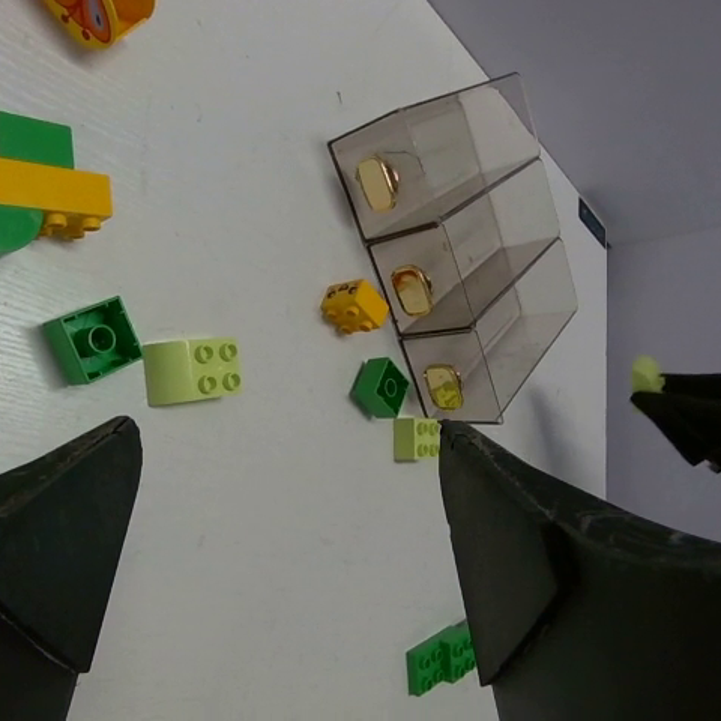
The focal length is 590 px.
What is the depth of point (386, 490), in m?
0.44
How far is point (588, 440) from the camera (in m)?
0.75
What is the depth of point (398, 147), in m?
0.39
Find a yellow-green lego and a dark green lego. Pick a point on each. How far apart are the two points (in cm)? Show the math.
Yellow-green lego: pixel (188, 371), depth ≈ 30.3 cm
Dark green lego: pixel (95, 344), depth ≈ 27.8 cm
Difference across the image ≈ 4.1 cm
Depth difference = 30.3 - 27.8 = 2.5 cm
Total distance = sqrt(difference across the image^2 + depth difference^2) = sqrt(4.1^2 + 2.5^2) = 4.8 cm
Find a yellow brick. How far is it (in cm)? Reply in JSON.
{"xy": [74, 199], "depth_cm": 25.3}
